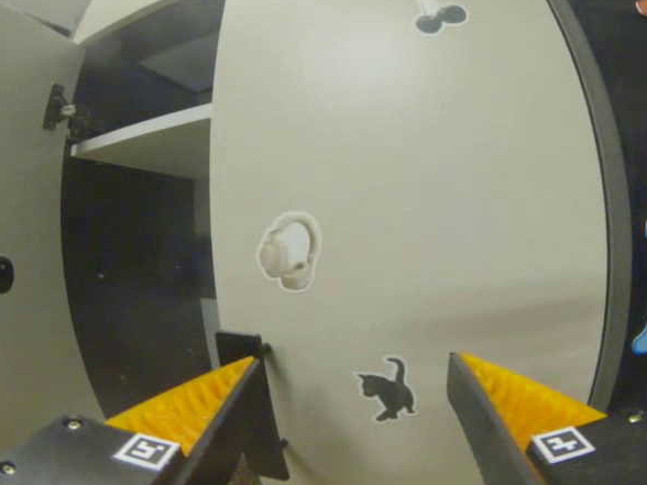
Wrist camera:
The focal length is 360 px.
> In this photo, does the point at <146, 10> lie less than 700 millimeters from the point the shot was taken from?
Yes
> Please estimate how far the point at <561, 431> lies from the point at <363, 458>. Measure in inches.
7.6 inches
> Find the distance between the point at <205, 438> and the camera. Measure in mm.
88 millimeters
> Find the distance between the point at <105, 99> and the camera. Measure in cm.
37.6 centimeters
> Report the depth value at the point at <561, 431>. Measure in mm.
69 millimeters
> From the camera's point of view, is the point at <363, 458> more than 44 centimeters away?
No
